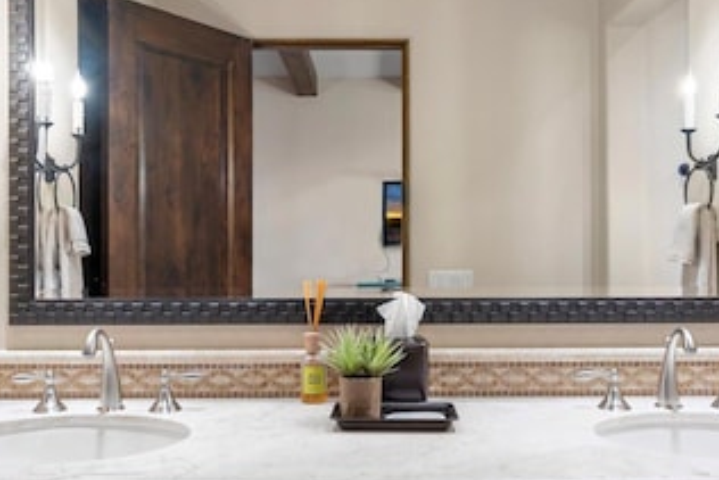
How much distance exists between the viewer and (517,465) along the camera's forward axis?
117 centimetres

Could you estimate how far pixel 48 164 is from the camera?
1.76 meters

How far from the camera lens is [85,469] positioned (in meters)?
1.16

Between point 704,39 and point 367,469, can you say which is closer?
point 367,469

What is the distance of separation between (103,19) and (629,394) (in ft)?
5.17

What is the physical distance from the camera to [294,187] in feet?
5.72

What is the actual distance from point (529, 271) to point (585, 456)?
0.60m

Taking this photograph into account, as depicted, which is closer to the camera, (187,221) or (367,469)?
(367,469)

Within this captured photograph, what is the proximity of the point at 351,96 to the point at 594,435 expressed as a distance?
958 mm

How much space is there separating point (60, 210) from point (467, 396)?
3.59 feet

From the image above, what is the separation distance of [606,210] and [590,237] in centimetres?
8

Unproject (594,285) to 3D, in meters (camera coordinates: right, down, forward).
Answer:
(0.58, 0.11, 1.74)

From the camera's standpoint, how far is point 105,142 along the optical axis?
1772 millimetres

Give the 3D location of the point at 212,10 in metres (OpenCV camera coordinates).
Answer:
(-0.36, -0.56, 1.75)

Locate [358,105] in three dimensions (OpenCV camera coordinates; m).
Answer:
(0.00, -0.33, 1.75)

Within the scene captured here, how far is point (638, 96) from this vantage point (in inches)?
68.8

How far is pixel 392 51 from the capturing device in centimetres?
176

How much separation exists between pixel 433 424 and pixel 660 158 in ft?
2.92

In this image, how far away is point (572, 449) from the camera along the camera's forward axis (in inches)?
49.9

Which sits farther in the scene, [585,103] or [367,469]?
[585,103]

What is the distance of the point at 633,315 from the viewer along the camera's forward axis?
5.65 ft
